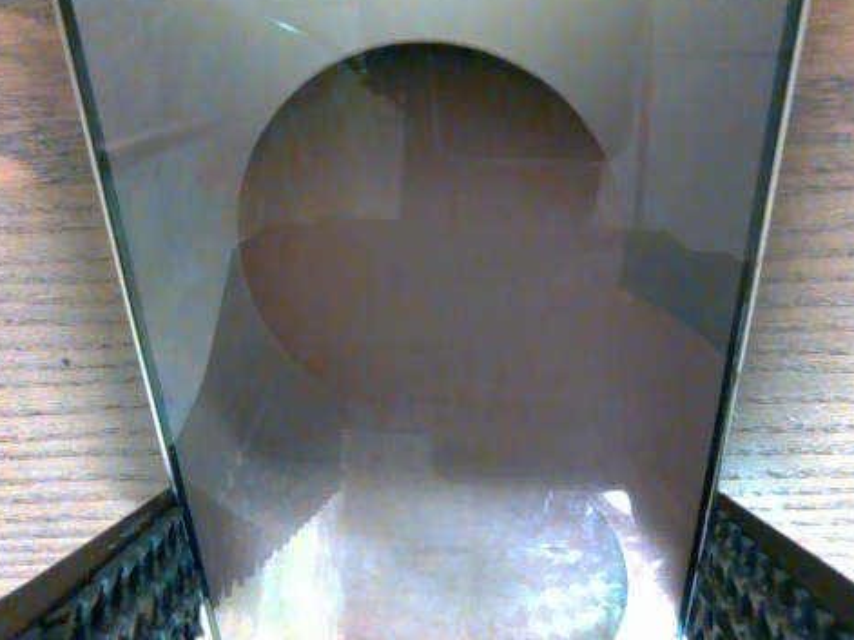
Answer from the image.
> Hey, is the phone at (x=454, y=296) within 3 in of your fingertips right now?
yep
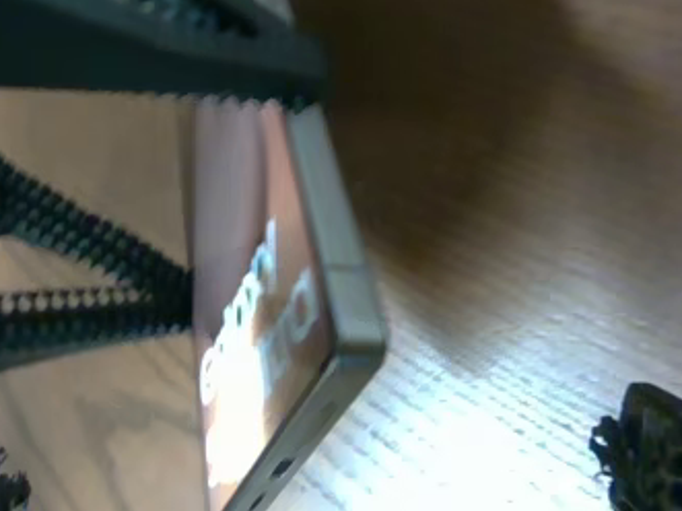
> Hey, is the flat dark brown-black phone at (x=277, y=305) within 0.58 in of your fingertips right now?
nope
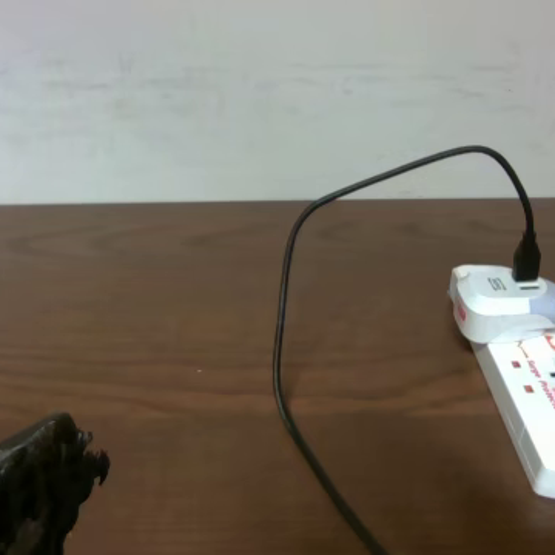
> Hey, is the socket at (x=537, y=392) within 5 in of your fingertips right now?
nope
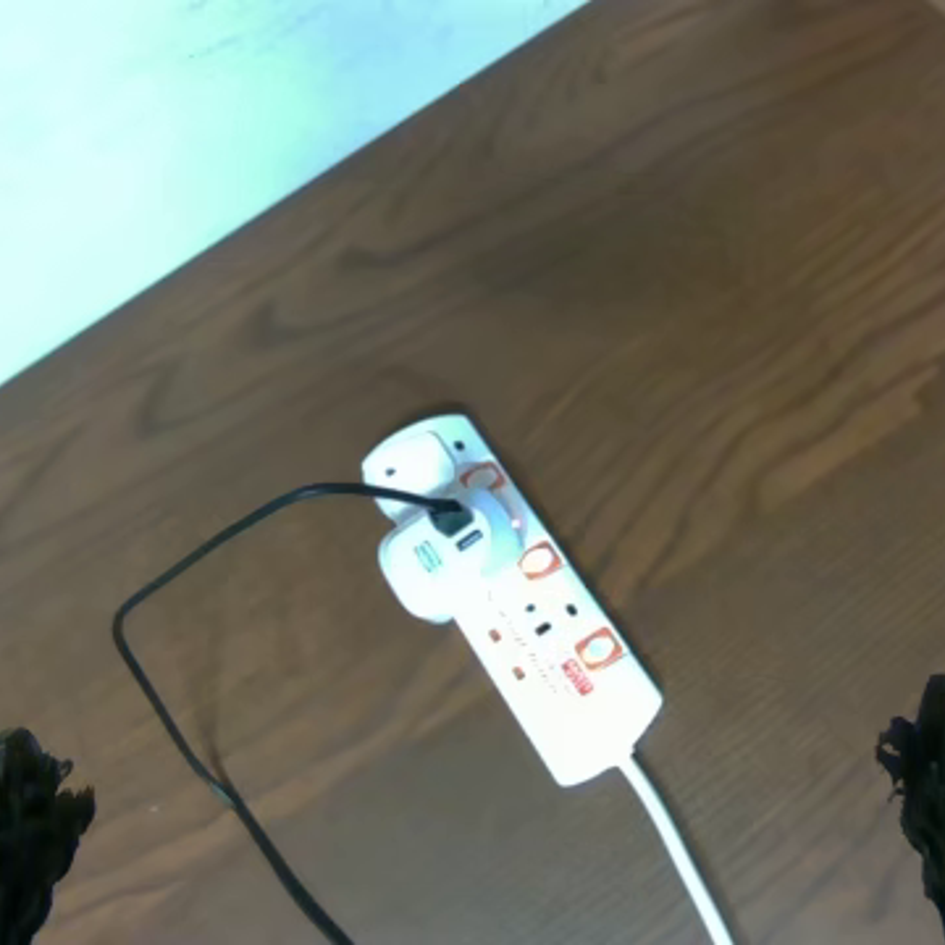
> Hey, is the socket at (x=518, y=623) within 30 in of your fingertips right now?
yep
